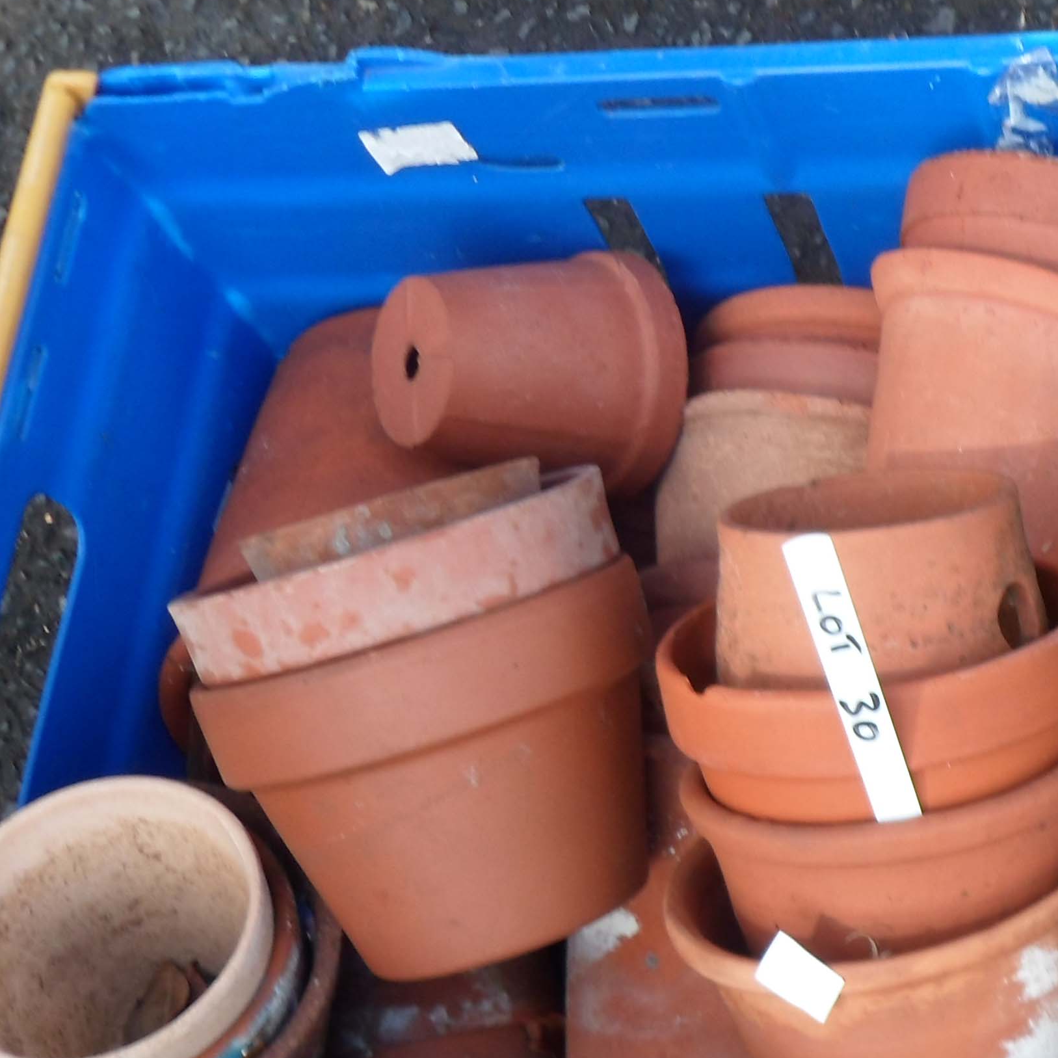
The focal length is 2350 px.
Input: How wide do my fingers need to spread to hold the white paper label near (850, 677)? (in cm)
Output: Width-wise, the white paper label near (850, 677) comes in at 1.2 cm.
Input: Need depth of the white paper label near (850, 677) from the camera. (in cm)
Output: The distance between the lens and the white paper label near (850, 677) is 58.6 cm.
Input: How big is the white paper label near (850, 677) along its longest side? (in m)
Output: Taking its longest dimension, the white paper label near (850, 677) measures about 0.076 m.
